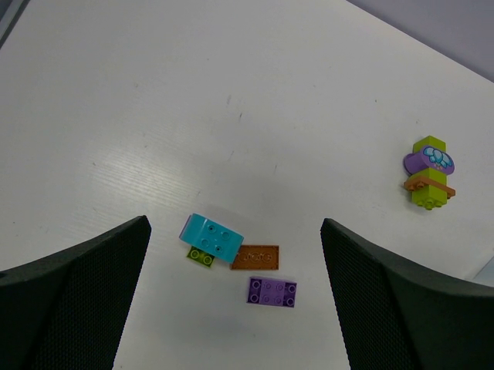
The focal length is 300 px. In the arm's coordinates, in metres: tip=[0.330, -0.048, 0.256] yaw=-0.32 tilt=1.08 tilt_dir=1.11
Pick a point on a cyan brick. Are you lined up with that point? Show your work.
Cyan brick: at (212, 235)
Spot straight below the gripper: (200, 232)
Offset right in the picture ≈ 0.012 m
Offset up in the picture ≈ -0.003 m
Picture right, in the arm's axes = (cos(yaw), sin(yaw)) = (cos(-0.32), sin(-0.32)) = (0.949, -0.315)
Picture up, in the arm's axes = (-sin(yaw), cos(yaw)) = (0.315, 0.949)
Move = offset right × picture right + offset up × picture up = 0.012 × (0.949, -0.315) + (-0.003) × (0.315, 0.949) = (0.010, -0.007) m
Target = tip + move = (0.330, -0.048) + (0.010, -0.007) = (0.340, -0.055) m
Length of the move = √(0.010² + (-0.007)²) = 0.012 m
Lined up (within 0.02 m)? 0.012 < 0.02, so yes
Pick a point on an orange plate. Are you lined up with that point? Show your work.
Orange plate: at (255, 257)
Spot straight below the gripper: (200, 232)
Offset right in the picture ≈ 0.078 m
Offset up in the picture ≈ -0.028 m
Picture right, in the arm's axes = (cos(yaw), sin(yaw)) = (cos(-0.32), sin(-0.32)) = (0.949, -0.315)
Picture up, in the arm's axes = (-sin(yaw), cos(yaw)) = (0.315, 0.949)
Move = offset right × picture right + offset up × picture up = 0.078 × (0.949, -0.315) + (-0.028) × (0.315, 0.949) = (0.065, -0.051) m
Target = tip + move = (0.330, -0.048) + (0.065, -0.051) = (0.395, -0.099) m
Length of the move = √(0.065² + (-0.051)²) = 0.083 m
Lined up (within 0.02 m)? 0.083 ≥ 0.02, so no
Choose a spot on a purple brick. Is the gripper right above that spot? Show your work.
Purple brick: at (272, 291)
Spot straight below the gripper: (200, 232)
Offset right in the picture ≈ 0.097 m
Offset up in the picture ≈ -0.071 m
Picture right, in the arm's axes = (cos(yaw), sin(yaw)) = (cos(-0.32), sin(-0.32)) = (0.949, -0.315)
Picture up, in the arm's axes = (-sin(yaw), cos(yaw)) = (0.315, 0.949)
Move = offset right × picture right + offset up × picture up = 0.097 × (0.949, -0.315) + (-0.071) × (0.315, 0.949) = (0.070, -0.098) m
Target = tip + move = (0.330, -0.048) + (0.070, -0.098) = (0.400, -0.146) m
Length of the move = √(0.070² + (-0.098)²) = 0.120 m
Lined up (within 0.02 m)? 0.120 ≥ 0.02, so no
